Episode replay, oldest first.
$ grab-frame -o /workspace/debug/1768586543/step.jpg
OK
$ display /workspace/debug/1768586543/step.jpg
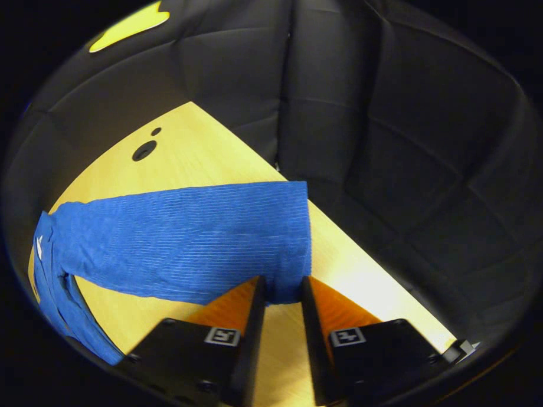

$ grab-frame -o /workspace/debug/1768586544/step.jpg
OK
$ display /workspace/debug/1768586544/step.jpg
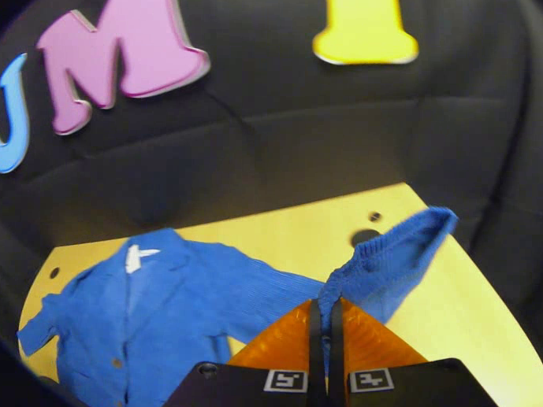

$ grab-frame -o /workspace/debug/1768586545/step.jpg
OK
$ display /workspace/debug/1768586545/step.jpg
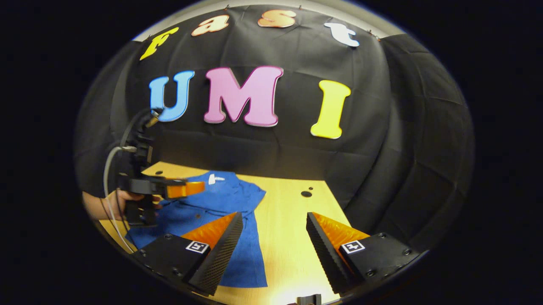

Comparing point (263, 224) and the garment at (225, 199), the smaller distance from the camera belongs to point (263, 224).
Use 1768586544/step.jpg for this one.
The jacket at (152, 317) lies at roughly 33 cm from the camera.
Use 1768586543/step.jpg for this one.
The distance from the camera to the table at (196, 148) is 25 cm.
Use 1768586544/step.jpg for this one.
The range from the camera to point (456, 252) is 30 cm.
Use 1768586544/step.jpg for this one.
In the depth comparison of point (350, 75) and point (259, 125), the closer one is point (350, 75).
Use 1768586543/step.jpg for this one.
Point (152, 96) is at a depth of 30 cm.
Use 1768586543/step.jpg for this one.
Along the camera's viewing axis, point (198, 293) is 14 cm out.
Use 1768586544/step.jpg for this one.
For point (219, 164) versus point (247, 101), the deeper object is point (219, 164).
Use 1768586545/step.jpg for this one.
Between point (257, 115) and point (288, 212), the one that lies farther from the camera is point (257, 115).
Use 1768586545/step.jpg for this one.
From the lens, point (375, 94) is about 50 cm away.
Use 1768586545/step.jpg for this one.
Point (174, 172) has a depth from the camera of 63 cm.
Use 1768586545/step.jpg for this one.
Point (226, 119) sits 57 cm from the camera.
